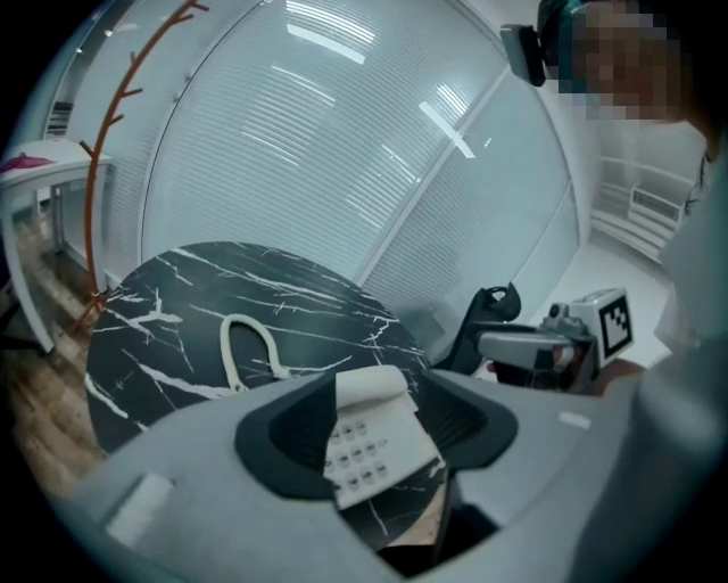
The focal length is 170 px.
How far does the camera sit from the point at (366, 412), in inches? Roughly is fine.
9 in
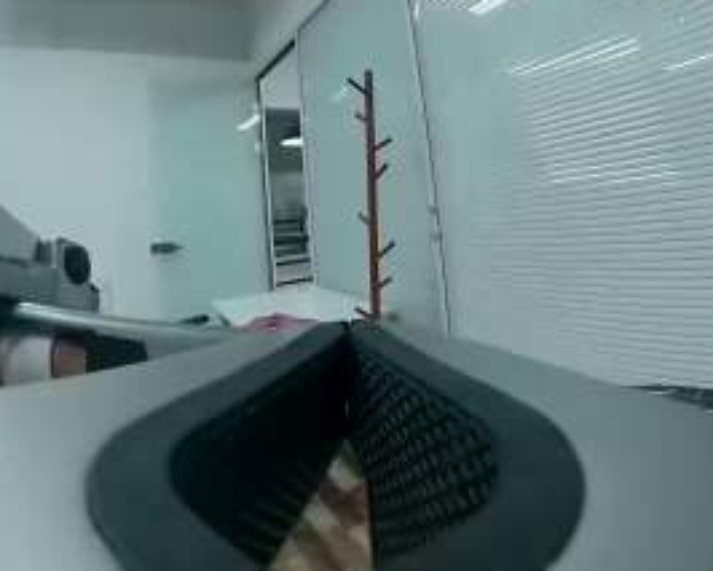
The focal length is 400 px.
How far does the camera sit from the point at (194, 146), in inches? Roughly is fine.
123 in
